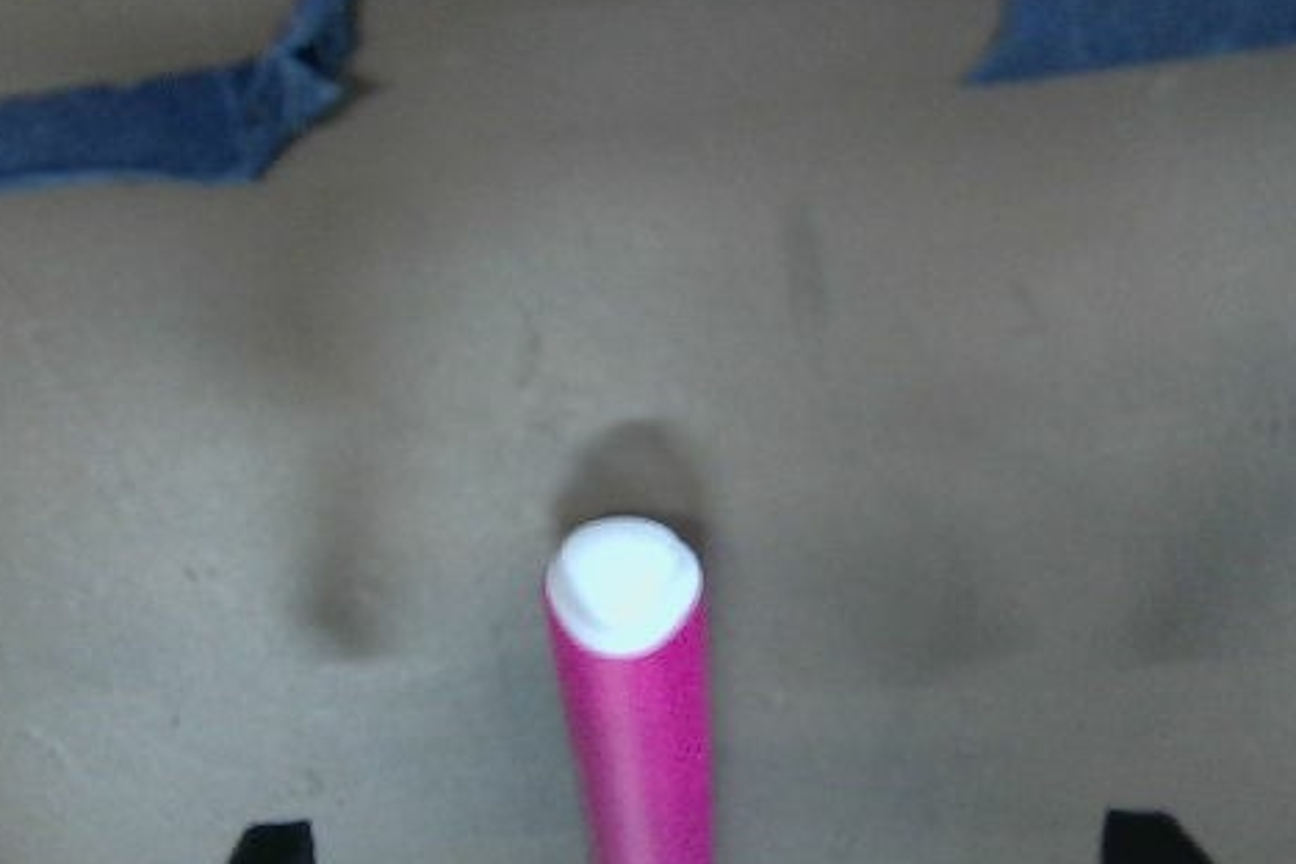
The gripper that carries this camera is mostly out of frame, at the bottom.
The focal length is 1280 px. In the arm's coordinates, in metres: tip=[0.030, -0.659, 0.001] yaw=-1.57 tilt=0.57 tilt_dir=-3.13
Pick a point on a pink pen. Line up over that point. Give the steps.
Pink pen: pixel (621, 582)
Going straight down, the gripper lands at: (703, 855)
Error right in the picture ≈ -0.010 m
Error up in the picture ≈ 0.054 m
Picture right, in the arm's axes = (cos(yaw), sin(yaw)) = (cos(-1.57), sin(-1.57)) = (0.001, -1.000)
Picture up, in the arm's axes = (-sin(yaw), cos(yaw)) = (1.000, 0.001)
Move = error right × picture right + error up × picture up = -0.010 × (0.001, -1.000) + 0.054 × (1.000, 0.001) = (0.054, 0.010) m
Goal = tip + move = (0.030, -0.659) + (0.054, 0.010) = (0.084, -0.649) m
Length of the move = √(0.054² + 0.010²) = 0.055 m
Lined up to begin with (within 0.02 m)? 0.055 ≥ 0.02, so no
